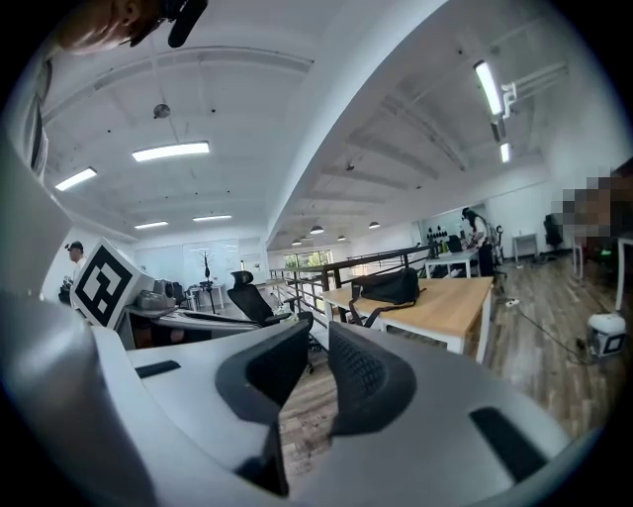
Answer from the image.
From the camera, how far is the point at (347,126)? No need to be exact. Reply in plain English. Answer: The point at (347,126) lies at roughly 105 cm from the camera.
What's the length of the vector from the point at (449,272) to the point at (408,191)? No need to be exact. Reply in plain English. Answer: The straight-line distance between the point at (449,272) and the point at (408,191) is 491 cm.
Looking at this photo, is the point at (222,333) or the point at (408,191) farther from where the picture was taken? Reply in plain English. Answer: Given the point at (222,333) and the point at (408,191), the farther one from the lens is the point at (408,191).
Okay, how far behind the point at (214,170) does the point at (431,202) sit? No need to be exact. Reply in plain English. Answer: Taking the point at (214,170) as the reference, the point at (431,202) is farther away by 222 cm.
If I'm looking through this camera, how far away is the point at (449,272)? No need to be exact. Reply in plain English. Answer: The estimated depth of the point at (449,272) from the camera is 267 cm.
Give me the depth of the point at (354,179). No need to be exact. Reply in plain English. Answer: The point at (354,179) sits 497 cm from the camera.
